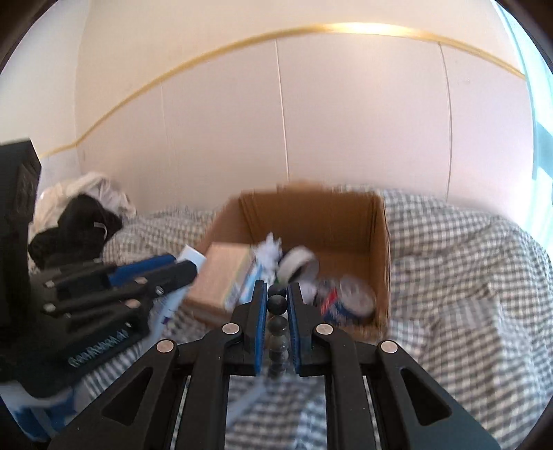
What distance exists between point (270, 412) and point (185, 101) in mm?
726

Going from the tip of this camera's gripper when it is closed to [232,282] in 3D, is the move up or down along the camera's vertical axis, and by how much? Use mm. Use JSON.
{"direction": "down", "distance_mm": 32}

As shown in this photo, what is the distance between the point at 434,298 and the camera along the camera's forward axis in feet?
0.939

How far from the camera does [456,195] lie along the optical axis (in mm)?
371

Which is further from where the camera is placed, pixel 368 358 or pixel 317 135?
pixel 317 135

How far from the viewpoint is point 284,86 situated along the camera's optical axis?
1.329 feet

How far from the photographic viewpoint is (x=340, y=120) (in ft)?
1.329

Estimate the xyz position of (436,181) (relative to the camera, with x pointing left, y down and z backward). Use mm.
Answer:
(-368, -116, -381)

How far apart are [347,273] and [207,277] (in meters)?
0.255

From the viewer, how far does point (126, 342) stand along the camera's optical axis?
6.9 centimetres

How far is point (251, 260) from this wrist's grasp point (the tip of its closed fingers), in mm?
197

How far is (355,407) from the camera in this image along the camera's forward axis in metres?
0.038

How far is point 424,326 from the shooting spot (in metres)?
0.265

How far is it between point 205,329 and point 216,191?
38.4 centimetres

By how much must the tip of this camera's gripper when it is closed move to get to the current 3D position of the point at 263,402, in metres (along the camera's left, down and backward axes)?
(0.019, 0.198, -0.094)

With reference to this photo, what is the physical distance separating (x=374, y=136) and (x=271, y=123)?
0.781 feet

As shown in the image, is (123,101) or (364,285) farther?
(123,101)

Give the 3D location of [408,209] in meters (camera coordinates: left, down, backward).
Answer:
(-0.261, -0.044, -0.365)

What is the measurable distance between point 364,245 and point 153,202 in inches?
28.67

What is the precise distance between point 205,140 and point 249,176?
168mm

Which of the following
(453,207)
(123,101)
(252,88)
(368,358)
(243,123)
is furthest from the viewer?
(123,101)

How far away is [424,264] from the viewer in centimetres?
32.2

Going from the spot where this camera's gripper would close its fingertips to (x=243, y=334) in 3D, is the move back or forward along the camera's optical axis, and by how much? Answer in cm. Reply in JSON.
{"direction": "back", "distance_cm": 5.6}

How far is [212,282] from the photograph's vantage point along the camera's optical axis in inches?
11.15

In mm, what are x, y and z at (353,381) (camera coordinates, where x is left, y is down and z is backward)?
(-22, 42, -47)

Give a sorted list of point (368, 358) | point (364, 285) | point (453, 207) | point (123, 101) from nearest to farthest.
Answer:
1. point (368, 358)
2. point (364, 285)
3. point (453, 207)
4. point (123, 101)

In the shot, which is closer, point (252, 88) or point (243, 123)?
point (252, 88)
